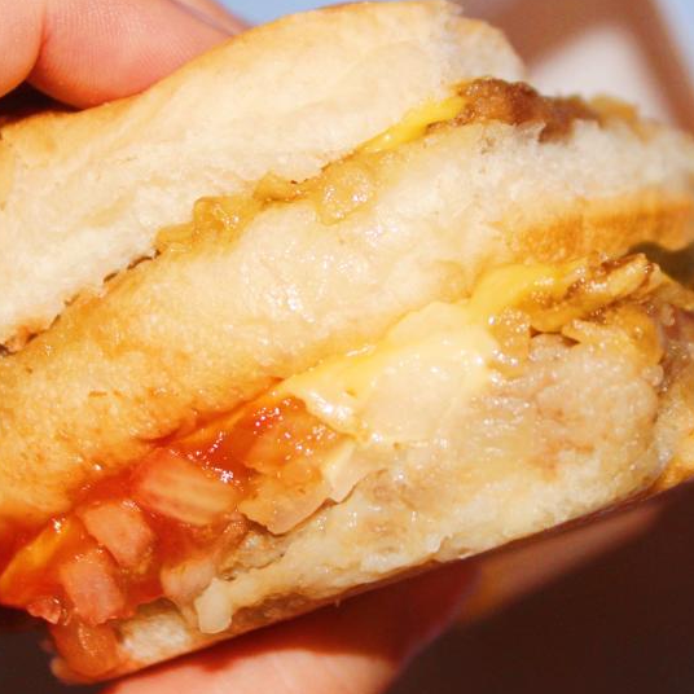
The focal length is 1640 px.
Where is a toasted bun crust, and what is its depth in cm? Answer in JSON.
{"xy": [130, 181], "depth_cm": 16.6}
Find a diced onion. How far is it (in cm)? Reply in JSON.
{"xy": [181, 490], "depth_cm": 16.4}
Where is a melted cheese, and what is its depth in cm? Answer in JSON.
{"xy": [418, 364], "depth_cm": 15.6}
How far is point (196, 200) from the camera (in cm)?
16.6
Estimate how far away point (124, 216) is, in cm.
16.7
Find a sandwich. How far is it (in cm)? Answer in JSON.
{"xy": [301, 330], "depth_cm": 15.9}
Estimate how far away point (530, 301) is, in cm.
15.9
